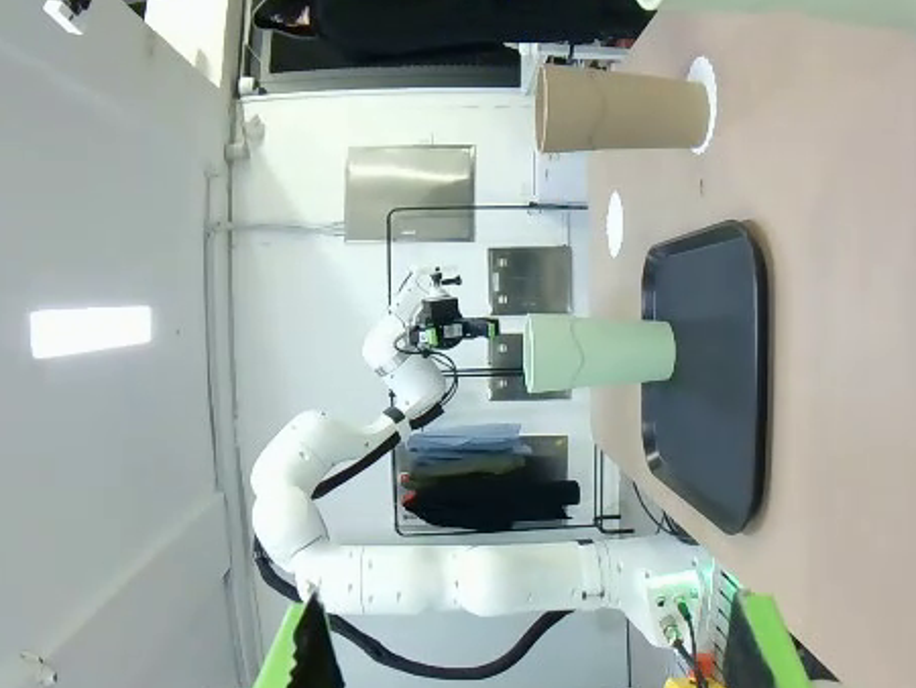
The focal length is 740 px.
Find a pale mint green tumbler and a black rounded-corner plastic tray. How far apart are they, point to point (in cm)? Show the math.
Pale mint green tumbler: at (573, 353), depth ≈ 76.3 cm
Black rounded-corner plastic tray: at (703, 277), depth ≈ 67.2 cm
Offset across the image ≈ 13.4 cm
Depth offset = 76.3 − 67.2 = 9.1 cm
Straight-line distance = √(offset across the image² + depth offset²) = √(13.4² + 9.1²) = 16.2 cm
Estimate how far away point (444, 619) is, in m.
4.498
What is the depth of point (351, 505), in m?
4.418
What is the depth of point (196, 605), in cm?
357.6
